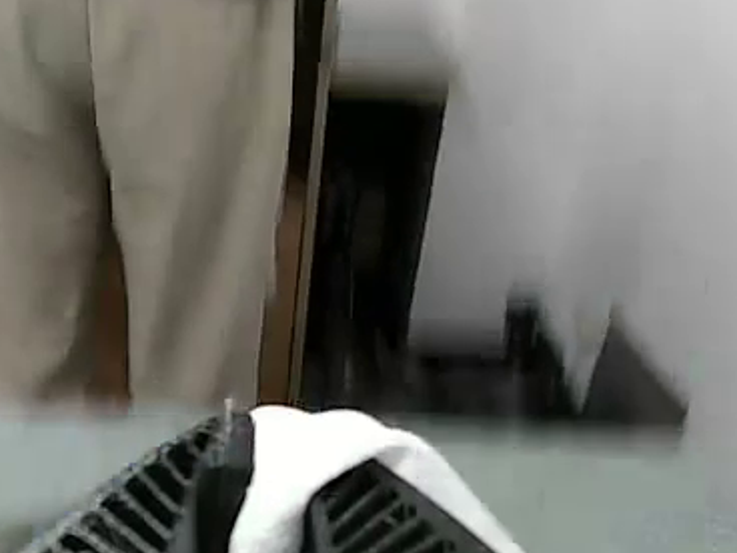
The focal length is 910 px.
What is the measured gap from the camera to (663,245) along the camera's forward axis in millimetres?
1334

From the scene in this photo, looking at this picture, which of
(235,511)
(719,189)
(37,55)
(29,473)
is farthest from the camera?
(719,189)

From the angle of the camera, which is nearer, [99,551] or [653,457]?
[99,551]

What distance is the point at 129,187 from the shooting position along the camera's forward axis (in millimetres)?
849

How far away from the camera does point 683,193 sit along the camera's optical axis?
1.281 metres

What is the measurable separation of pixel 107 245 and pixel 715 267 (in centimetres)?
78.0

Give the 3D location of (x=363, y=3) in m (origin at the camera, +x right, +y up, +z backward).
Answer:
(-0.010, 0.496, -1.658)

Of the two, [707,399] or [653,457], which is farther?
[707,399]

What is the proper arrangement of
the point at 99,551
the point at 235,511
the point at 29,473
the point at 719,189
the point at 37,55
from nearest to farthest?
the point at 99,551 → the point at 235,511 → the point at 29,473 → the point at 37,55 → the point at 719,189

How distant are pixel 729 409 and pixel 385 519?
1.214 metres

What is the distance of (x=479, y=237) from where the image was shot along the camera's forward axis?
1.769 metres

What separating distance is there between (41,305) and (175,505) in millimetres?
857

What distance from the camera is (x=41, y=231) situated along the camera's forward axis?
2.838 ft

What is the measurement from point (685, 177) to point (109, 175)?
0.786 metres

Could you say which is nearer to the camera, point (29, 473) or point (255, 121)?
point (29, 473)

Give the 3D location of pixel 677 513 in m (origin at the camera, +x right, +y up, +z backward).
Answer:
(0.196, -0.151, -0.600)

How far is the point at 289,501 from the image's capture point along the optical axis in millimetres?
114

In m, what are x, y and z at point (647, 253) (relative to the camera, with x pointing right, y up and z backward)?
(0.407, 0.034, -1.374)

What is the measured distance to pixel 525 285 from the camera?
5.750 ft

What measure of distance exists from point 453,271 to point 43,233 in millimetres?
1070

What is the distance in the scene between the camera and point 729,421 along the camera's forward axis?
121.9cm

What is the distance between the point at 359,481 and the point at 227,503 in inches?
0.68

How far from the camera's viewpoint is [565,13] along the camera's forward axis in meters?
1.473
